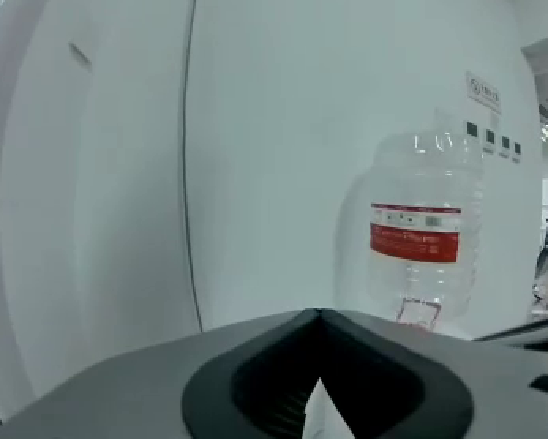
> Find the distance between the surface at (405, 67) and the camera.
It's 57.7 cm away.
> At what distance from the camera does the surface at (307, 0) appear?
50.4 cm or so.
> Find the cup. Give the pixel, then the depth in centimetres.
No cup in view, so I can't say.
